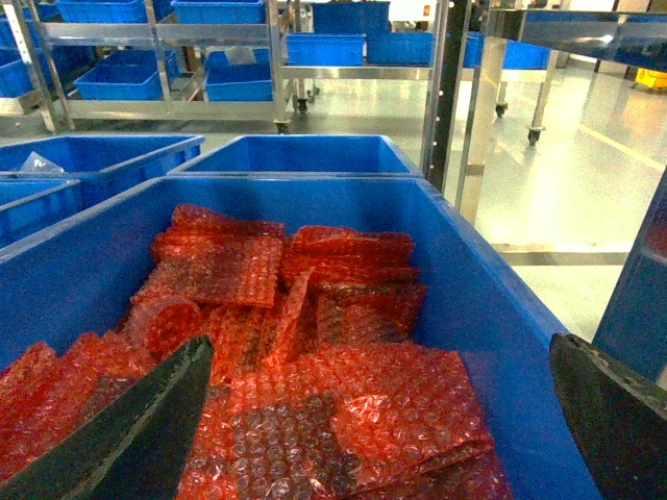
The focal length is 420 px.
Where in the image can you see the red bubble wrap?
(313,345)

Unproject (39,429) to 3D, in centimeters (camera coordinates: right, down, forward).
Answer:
(-16.6, 9.4, 23.0)

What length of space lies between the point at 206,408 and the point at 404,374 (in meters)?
0.130

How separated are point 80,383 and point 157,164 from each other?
1.868ft

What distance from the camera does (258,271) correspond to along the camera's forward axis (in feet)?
1.400

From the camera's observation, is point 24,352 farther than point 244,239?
No

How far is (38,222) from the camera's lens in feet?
1.523

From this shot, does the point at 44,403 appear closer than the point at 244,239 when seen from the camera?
Yes

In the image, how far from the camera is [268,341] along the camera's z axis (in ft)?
1.125

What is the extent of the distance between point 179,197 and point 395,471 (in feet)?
1.460

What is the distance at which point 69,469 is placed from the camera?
2.41 inches

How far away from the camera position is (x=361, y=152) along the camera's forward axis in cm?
99.5

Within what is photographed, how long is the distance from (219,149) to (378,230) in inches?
15.29

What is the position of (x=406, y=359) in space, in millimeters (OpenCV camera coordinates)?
(47, 72, 297)

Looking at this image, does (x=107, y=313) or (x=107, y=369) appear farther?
(x=107, y=313)

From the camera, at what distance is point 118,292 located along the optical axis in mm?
415

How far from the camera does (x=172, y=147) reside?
817mm

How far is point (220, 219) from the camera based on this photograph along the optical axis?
0.513 m
